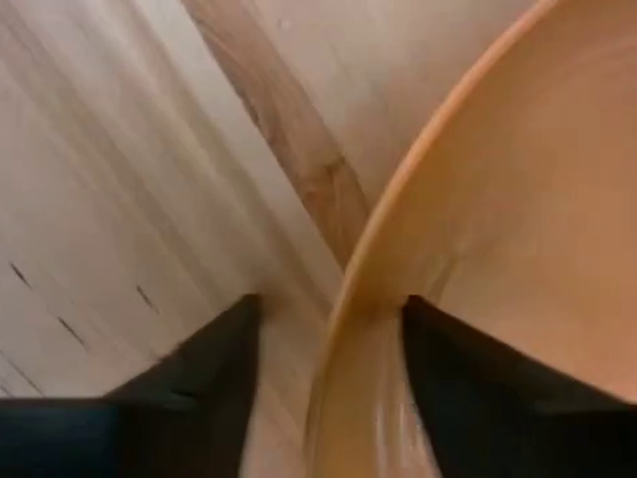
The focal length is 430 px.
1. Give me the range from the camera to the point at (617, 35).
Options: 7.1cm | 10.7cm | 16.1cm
10.7cm
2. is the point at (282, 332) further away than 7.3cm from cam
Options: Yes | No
Yes
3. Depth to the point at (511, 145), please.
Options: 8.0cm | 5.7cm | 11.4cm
11.4cm
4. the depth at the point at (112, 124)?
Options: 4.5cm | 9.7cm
9.7cm
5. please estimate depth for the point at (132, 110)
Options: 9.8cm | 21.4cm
9.8cm
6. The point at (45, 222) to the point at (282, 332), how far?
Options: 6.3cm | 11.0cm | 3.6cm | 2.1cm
6.3cm
